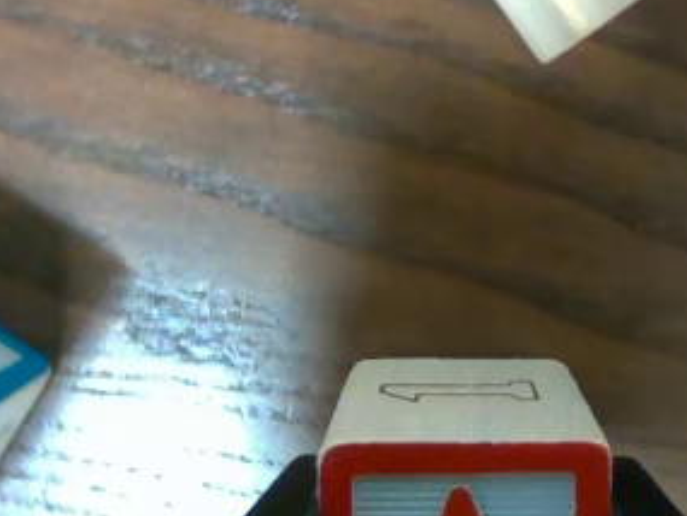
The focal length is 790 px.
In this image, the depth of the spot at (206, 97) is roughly 4.2 inches.
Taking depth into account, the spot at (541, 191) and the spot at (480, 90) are 0.6 inches apart.
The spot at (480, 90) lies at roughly 4.0 inches from the camera.
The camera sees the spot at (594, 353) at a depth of 4.1 inches.
